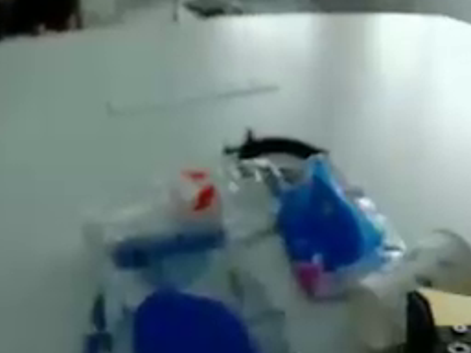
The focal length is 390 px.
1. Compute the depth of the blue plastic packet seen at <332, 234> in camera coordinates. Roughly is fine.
About 0.29 m
